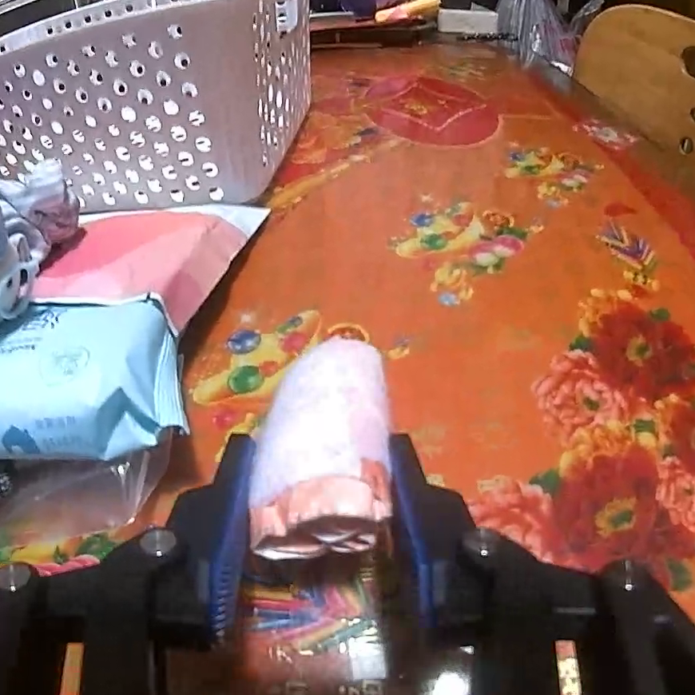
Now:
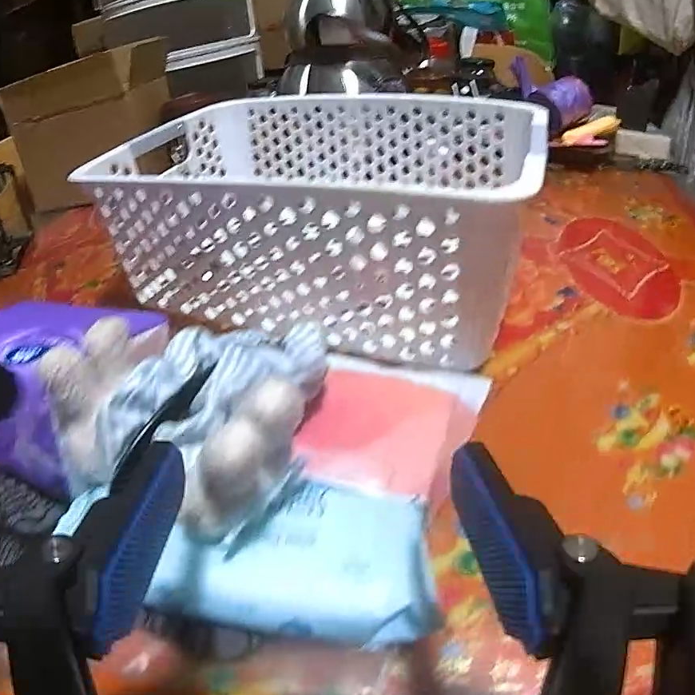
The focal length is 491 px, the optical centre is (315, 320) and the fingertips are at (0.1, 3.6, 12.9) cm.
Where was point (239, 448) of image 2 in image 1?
out of view
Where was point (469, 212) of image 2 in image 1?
[185, 20]
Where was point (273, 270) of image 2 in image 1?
[39, 138]
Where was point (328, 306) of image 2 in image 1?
[91, 163]
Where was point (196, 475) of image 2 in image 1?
out of view
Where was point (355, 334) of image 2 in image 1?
[124, 187]
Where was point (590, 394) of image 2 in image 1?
[387, 208]
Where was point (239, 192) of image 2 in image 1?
out of view
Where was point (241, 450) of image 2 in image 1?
out of view
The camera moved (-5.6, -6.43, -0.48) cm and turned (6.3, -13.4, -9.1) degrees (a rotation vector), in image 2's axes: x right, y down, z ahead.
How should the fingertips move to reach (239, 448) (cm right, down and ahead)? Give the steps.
In image 1: out of view, so can't triangulate
Depth by eye ~ 12.7 cm
Right of the camera = (x - centre x) * depth / focal length = (239 - 315) * 12.7 / 491 = -2.0 cm
Down from the camera = (y - centre y) * depth / focal length = (448 - 320) * 12.7 / 491 = 3.3 cm
From the fingertips = (right, down, depth) - fingertips = (-2.0, 3.3, 12.7) - (0.1, 3.6, 12.9) = (-2.1, -0.3, -0.2) cm
Would closing now pinch that exact spot? maybe
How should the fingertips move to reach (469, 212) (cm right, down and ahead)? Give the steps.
In image 1: (185, 20)
Lens distortion: too large to triangulate
Depth by eye ~ 20.0 cm
Right of the camera ~ 6.6 cm
Down from the camera ~ -4.6 cm
From the fingertips = (right, down, depth) - fingertips = (6.6, -4.6, 20.0) - (0.1, 3.6, 12.9) = (6.5, -8.2, 7.1) cm
Would closing now pinch that exact spot? no
